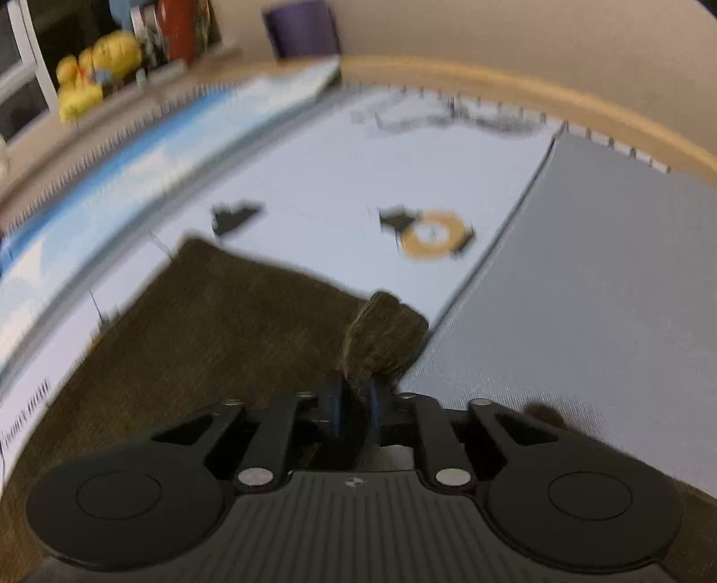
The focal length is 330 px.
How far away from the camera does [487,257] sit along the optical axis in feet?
0.719

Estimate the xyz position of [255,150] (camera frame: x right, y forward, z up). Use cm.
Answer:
(-13.6, 40.7, 20.3)

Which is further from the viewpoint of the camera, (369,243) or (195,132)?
(195,132)

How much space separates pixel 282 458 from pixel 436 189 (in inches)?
10.44

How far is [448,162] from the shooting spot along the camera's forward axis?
30.2 centimetres

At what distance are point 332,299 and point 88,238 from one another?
400 millimetres

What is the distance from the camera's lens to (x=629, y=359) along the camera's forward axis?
0.486ft

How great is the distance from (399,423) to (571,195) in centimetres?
27.1

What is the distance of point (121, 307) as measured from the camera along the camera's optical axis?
259 millimetres

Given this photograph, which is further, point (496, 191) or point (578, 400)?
point (496, 191)

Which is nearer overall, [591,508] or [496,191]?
[591,508]

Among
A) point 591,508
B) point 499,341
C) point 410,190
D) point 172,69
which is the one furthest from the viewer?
point 172,69

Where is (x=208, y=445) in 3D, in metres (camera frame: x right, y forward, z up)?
(-0.033, 0.065, -0.032)

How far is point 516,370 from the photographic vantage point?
166 millimetres

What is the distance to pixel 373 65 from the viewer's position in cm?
47.4

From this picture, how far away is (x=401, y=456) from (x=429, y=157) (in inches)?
11.13

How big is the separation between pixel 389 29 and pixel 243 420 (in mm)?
1053

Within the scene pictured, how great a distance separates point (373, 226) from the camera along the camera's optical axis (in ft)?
0.858

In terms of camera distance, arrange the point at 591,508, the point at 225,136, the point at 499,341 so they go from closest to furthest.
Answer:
1. the point at 591,508
2. the point at 499,341
3. the point at 225,136

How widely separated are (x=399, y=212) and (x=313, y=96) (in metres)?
0.377

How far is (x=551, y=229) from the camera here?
223 mm

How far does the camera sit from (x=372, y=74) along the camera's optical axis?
481mm

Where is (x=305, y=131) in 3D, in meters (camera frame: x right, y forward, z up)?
(-0.068, 0.412, 0.230)
